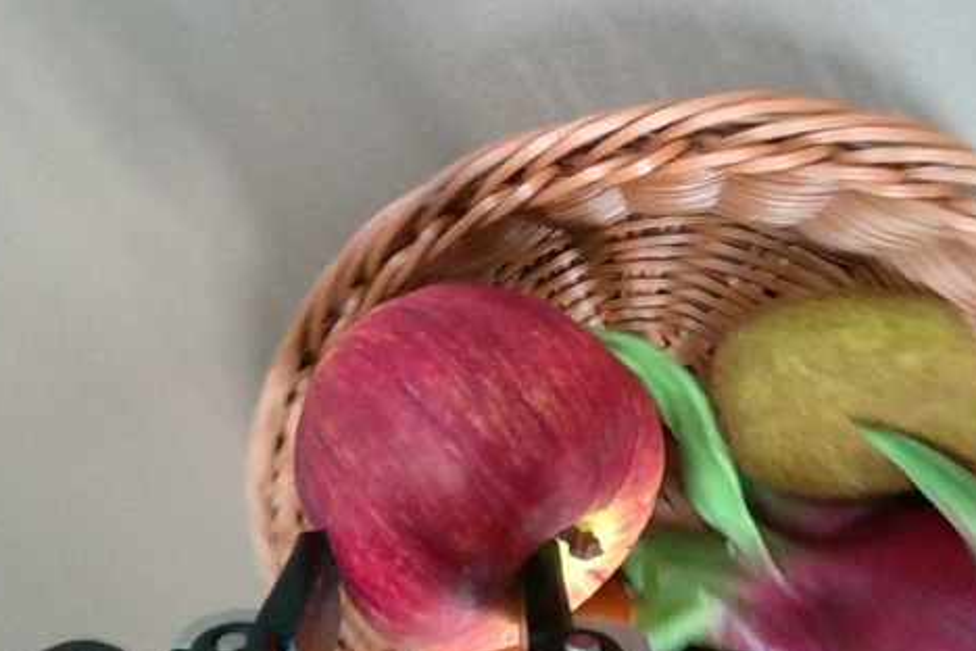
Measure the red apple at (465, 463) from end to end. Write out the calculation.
Actual size: about 6.4 cm
Edges: (333, 545), (624, 366)
Size in the image = sqrt((624 - 333)^2 + (545 - 366)^2) = 342 px
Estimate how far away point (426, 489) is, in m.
0.136
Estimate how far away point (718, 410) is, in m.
0.218
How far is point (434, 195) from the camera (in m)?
0.189
